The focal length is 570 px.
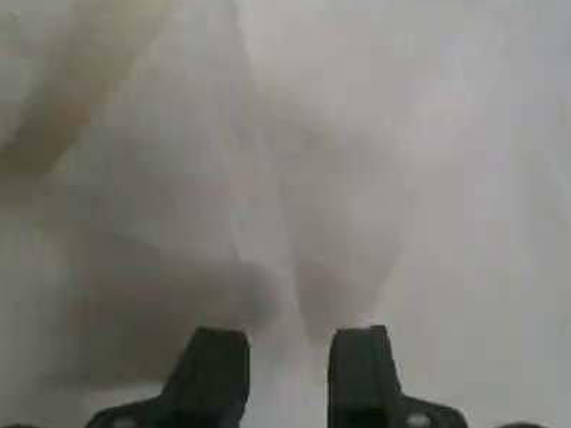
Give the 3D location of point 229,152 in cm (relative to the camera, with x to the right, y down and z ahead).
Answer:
(-2.0, -2.3, 20.8)

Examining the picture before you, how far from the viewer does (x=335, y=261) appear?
0.762 ft

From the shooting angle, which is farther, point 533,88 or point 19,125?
point 533,88

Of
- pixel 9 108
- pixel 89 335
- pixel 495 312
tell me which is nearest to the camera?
pixel 9 108

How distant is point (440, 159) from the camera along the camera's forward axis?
0.746ft

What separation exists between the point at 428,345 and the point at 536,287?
5.8 centimetres

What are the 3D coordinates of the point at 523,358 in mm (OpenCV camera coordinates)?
(116, 71, 271)

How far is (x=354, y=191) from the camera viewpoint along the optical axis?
224 millimetres

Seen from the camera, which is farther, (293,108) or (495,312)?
(495,312)

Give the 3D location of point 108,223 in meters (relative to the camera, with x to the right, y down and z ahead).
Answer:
(-0.063, 0.003, 0.207)

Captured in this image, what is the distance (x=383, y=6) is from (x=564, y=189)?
119 mm

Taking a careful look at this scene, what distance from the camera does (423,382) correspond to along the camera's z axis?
0.859 feet

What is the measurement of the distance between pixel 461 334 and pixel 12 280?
0.187 meters

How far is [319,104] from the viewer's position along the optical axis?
210mm

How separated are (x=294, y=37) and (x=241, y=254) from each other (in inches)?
3.33

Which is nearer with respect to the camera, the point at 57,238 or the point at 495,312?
the point at 57,238

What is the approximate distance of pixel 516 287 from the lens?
256 mm

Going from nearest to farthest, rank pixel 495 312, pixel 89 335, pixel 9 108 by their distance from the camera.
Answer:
1. pixel 9 108
2. pixel 89 335
3. pixel 495 312

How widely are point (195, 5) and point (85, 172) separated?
69 millimetres

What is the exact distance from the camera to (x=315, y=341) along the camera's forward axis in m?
0.242

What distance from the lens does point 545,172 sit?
0.785 feet

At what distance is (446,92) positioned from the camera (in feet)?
0.716

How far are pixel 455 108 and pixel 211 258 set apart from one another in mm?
113
